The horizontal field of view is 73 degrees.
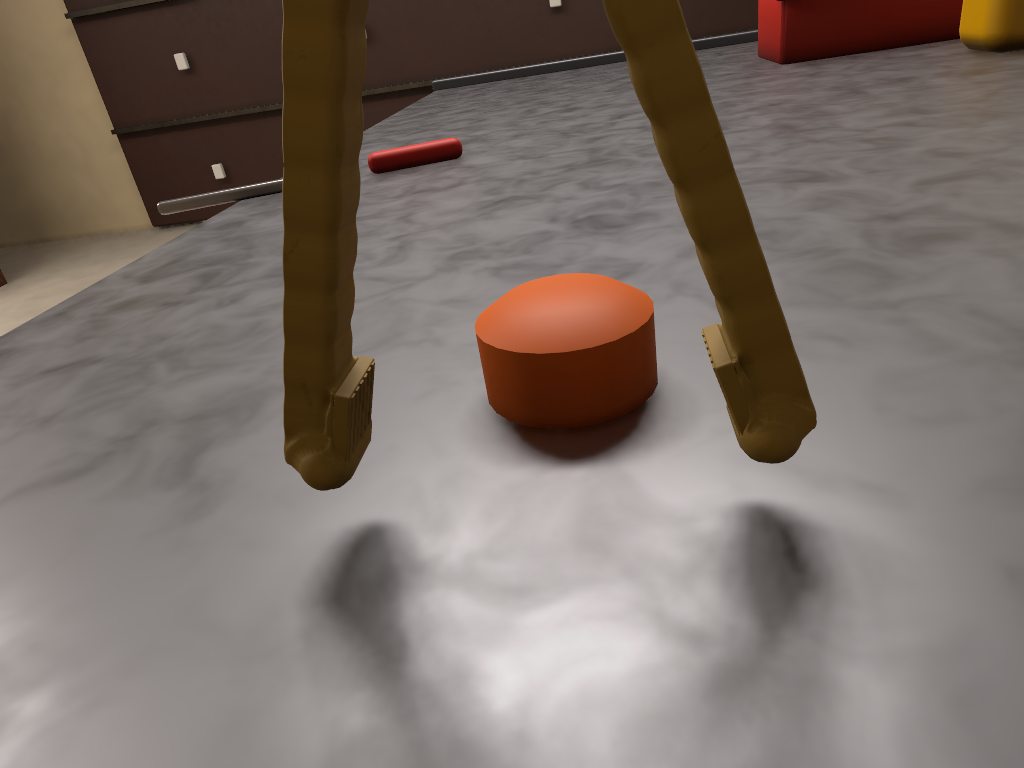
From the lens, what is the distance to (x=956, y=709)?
18.0 centimetres

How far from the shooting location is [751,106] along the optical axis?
1.054 m

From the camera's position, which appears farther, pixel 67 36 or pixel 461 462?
pixel 67 36

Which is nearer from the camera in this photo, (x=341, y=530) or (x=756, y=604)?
(x=756, y=604)

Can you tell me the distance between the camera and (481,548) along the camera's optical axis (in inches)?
10.34

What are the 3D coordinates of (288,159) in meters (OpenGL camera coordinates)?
(-0.067, 0.067, -0.209)

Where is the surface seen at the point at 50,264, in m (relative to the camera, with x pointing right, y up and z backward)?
(-3.160, 0.818, -4.759)

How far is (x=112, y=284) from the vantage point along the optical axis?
2.256ft

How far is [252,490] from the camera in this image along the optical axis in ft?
1.055

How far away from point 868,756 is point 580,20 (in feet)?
15.632

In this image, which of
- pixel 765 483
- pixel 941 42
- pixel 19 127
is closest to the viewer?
pixel 765 483

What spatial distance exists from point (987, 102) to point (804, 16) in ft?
2.306

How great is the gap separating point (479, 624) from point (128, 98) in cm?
568.4

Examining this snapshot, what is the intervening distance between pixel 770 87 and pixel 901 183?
703 millimetres

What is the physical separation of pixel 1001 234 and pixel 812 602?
37.3 cm

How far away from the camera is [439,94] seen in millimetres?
2073

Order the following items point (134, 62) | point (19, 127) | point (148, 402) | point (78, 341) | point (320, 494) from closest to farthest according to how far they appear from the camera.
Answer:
point (320, 494) → point (148, 402) → point (78, 341) → point (134, 62) → point (19, 127)

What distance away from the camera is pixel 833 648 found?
0.662 ft

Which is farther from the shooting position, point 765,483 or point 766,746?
point 765,483

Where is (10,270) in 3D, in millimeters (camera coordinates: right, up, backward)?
(-3449, 781, -4781)

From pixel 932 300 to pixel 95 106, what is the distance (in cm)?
589.4

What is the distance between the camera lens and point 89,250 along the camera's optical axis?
16.322 ft

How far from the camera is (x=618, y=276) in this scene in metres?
0.497
